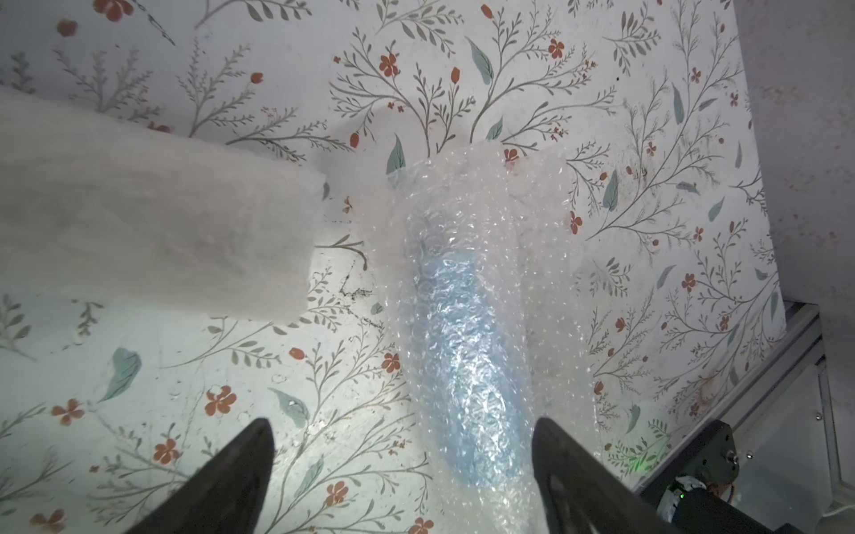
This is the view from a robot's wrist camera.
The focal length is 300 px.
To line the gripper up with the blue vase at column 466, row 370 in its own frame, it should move 3.6 cm to the right and 4.5 cm down.
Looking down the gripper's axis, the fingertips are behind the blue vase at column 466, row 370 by 6.9 cm.
